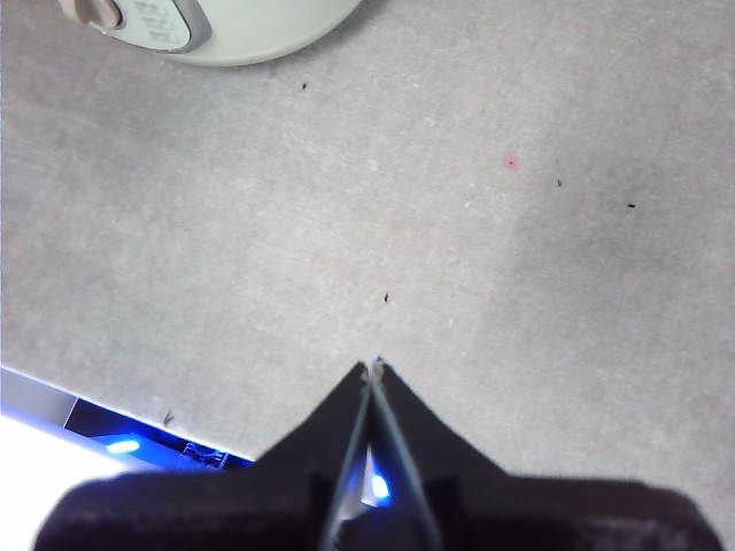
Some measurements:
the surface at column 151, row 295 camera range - 0.354 m.
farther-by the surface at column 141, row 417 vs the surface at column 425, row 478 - 0.265 m.
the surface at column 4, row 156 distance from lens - 0.365 m.
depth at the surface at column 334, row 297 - 0.357 m.
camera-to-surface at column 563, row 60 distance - 0.386 m.
